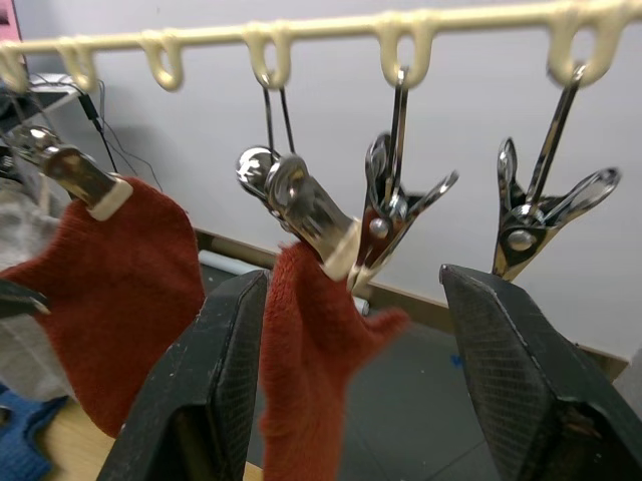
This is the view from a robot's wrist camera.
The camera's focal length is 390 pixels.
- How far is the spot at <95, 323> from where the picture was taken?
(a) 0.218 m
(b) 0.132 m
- (a) 0.218 m
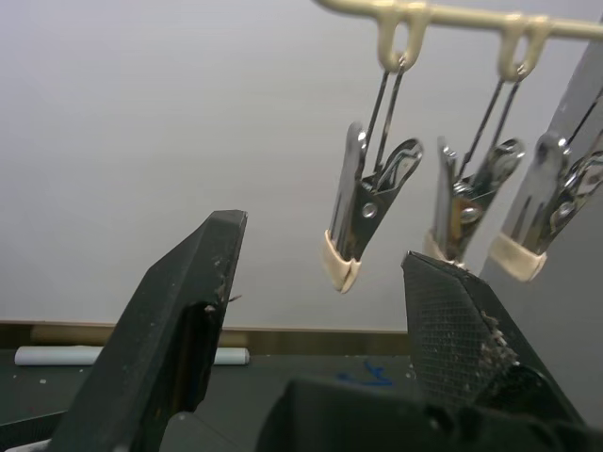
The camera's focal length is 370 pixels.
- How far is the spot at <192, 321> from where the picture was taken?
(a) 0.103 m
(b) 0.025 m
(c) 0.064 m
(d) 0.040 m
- (c) 0.064 m
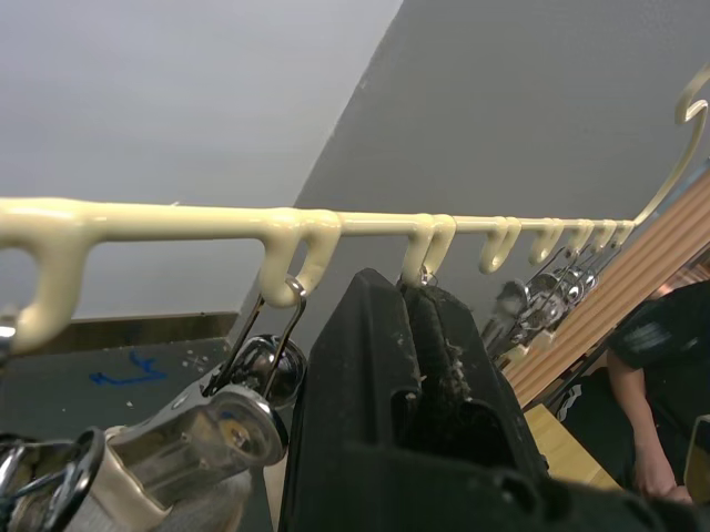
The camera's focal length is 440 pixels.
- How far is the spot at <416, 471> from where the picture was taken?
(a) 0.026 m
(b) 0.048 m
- (b) 0.048 m
